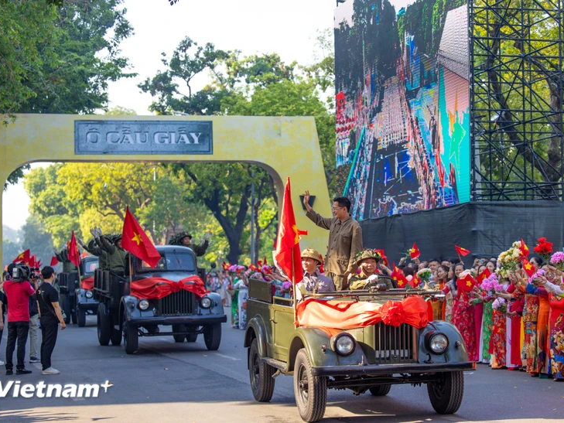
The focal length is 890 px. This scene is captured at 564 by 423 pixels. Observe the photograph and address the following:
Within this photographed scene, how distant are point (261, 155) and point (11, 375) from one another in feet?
66.1

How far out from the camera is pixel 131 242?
60.8ft

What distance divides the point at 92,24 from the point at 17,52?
23.1 meters

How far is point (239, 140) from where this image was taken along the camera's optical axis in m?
33.8

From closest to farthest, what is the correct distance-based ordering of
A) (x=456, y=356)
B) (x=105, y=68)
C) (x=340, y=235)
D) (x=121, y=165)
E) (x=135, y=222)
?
(x=456, y=356) < (x=340, y=235) < (x=135, y=222) < (x=105, y=68) < (x=121, y=165)

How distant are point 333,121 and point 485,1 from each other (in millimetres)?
20177

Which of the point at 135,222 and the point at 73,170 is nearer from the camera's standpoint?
the point at 135,222

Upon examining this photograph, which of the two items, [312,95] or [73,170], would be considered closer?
[312,95]

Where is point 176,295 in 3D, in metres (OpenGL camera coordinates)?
(-2.17, -1.74, -18.44)

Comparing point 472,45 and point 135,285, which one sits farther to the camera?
point 472,45

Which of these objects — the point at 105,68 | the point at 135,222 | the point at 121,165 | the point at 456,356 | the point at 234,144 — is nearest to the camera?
the point at 456,356

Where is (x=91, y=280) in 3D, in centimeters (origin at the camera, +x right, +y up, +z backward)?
(-611, -221, -2868)

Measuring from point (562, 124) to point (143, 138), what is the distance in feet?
49.4

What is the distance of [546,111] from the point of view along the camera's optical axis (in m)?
25.4

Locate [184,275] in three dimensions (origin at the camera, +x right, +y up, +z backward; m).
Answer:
(-2.10, -1.39, -19.28)

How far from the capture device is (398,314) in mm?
9061

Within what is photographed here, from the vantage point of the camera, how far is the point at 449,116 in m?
25.1

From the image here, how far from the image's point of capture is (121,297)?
778 inches

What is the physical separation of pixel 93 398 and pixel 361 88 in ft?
71.7

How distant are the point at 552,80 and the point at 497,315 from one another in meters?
15.3

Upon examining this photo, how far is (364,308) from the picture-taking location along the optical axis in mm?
9280

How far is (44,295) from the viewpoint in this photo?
47.7 feet

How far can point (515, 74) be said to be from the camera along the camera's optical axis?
2746 cm
